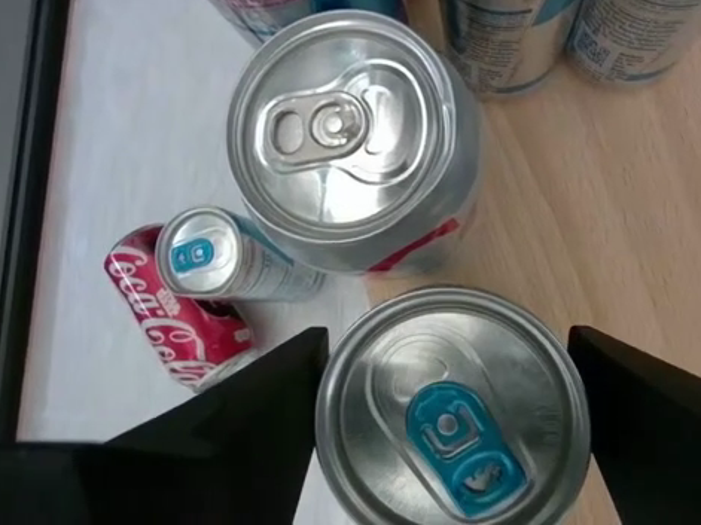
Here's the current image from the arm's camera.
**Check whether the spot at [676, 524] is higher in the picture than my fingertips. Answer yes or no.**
No.

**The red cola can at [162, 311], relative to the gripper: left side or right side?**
Left.

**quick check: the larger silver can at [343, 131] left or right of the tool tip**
Left.

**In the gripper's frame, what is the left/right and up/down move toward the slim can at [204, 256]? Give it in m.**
Left by 0.115 meters, then down by 0.030 meters.

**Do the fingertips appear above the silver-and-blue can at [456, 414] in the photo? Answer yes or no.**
Yes.

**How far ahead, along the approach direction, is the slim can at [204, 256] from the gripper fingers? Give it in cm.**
14.7 centimeters.

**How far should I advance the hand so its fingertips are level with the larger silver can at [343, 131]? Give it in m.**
0.015 meters.

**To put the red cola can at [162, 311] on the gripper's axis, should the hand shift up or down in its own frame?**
Down.

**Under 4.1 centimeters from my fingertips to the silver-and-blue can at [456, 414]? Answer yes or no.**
Yes.

